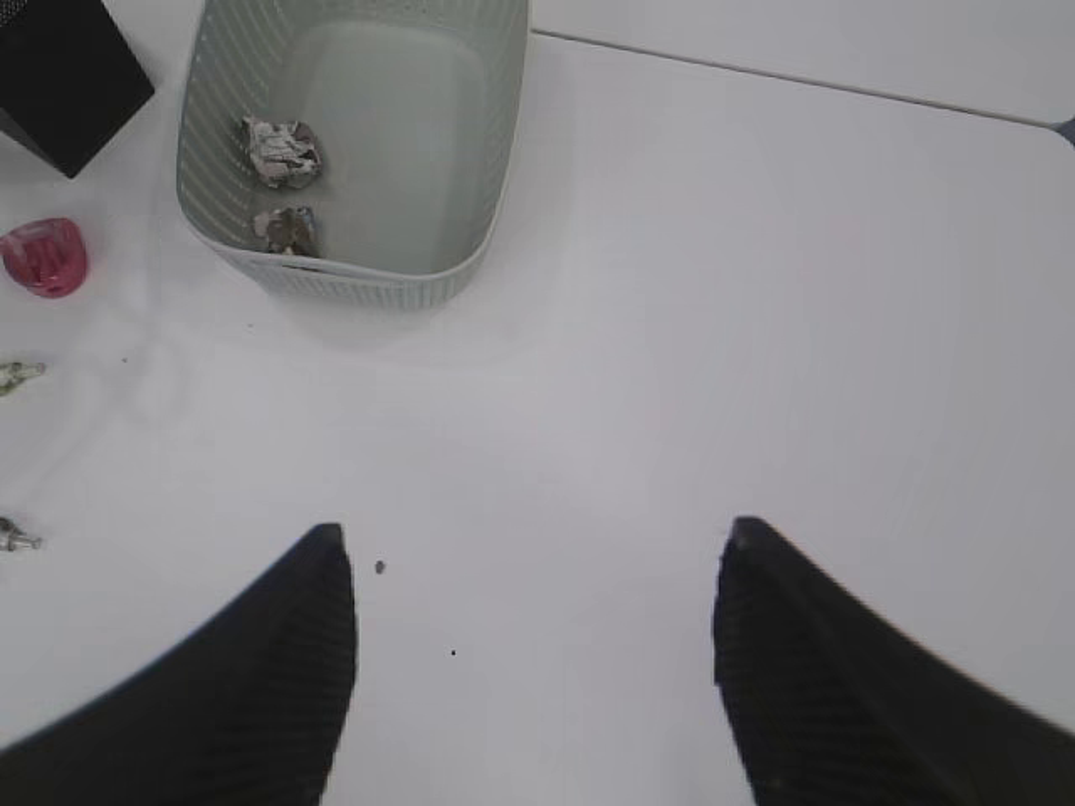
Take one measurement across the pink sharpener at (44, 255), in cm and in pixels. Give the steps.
True size ≈ 4.2 cm
Opposite edges: (33, 221), (58, 298)
Apparent size = √((58 − 33)² + (298 − 221)²) = 81 px
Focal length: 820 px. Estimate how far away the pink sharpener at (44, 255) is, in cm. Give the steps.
Distance from the camera = focal length × true size / apparent size = 820 × 4.2 / 81 = 42.5 cm
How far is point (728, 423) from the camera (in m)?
0.473
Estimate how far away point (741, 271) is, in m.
0.496
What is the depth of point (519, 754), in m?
0.422
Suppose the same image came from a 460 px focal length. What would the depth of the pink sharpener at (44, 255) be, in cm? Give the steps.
Distance from the camera = focal length × true size / apparent size = 460 × 4.2 / 81 = 23.9 cm
